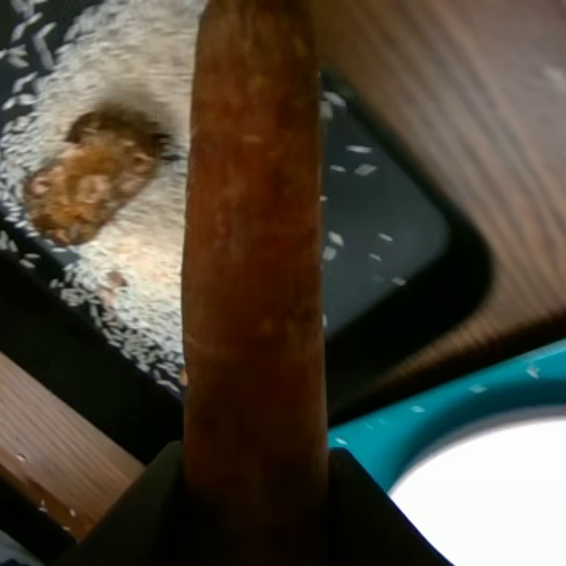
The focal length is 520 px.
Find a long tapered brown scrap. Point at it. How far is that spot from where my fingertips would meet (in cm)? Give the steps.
Where the fingertips would meet: pixel (254, 469), depth ≈ 9.5 cm
Long tapered brown scrap: pixel (254, 438), depth ≈ 7.4 cm
Ahead = object depth - fingertip depth = 7.4 - 9.5 = -2.1 cm
Right of the fingertips ≈ 0.0 cm
Down from the fingertips ≈ -1.2 cm
Total distance = √(ahead² + right² + down²) = √((-2.1)² + 0.0² + (-1.2)²) = 2.4 cm
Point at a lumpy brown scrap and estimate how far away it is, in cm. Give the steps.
Pixel: (100, 173)
Edge pixels: (68, 148), (124, 204)
Apparent size = √((124 - 68)² + (204 - 148)²) = 79 px
Physical size ≈ 3.0 cm
Depth = focal length · physical size / apparent size = 520 · 3.0 / 79 = 19.7 cm
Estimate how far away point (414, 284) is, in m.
0.224
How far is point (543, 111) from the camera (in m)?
0.187
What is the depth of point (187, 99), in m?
0.203
